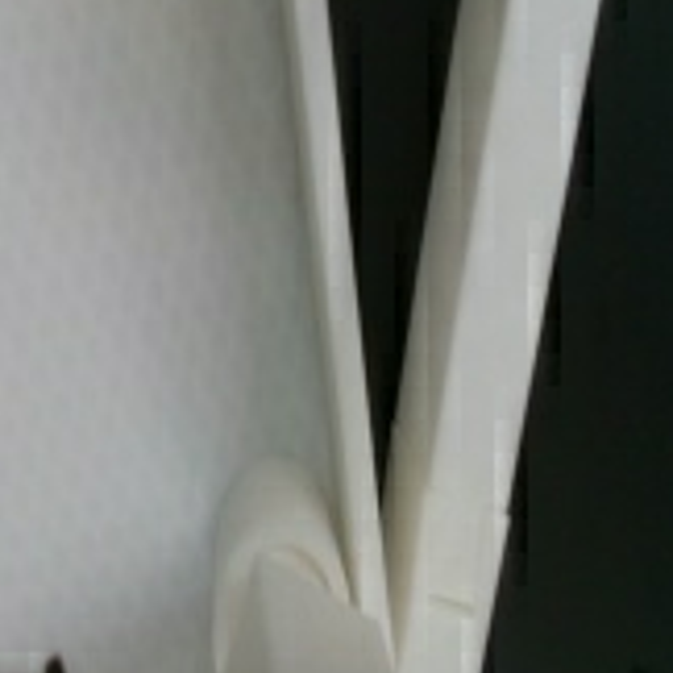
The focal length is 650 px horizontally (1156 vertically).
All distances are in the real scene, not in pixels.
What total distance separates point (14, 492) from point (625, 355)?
164 mm

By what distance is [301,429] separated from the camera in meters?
0.170

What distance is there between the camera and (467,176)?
148 mm

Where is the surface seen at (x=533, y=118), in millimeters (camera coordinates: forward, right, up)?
(147, 43, 27)

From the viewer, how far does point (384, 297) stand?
17.3 centimetres

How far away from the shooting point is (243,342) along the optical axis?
0.164 meters

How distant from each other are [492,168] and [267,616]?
0.253 feet

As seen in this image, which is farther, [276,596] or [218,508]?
[218,508]

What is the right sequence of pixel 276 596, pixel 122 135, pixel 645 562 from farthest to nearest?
pixel 645 562, pixel 122 135, pixel 276 596

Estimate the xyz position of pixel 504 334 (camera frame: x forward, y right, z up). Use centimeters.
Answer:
(15.2, 3.8, 0.0)

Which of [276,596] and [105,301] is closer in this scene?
[276,596]

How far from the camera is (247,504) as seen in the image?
166mm

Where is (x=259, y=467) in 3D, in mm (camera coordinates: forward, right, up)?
(169, -20, -19)

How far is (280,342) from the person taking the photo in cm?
16.6

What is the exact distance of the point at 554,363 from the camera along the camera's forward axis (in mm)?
184

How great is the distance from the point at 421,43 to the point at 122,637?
115 millimetres

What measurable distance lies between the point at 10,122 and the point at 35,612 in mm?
69

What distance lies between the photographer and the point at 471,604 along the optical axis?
0.159 meters

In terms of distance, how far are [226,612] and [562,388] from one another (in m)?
0.098

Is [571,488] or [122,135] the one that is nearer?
[122,135]

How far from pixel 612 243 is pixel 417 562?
7.6cm

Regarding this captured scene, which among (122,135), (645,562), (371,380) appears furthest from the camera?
(645,562)

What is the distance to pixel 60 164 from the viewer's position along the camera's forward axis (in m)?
0.151
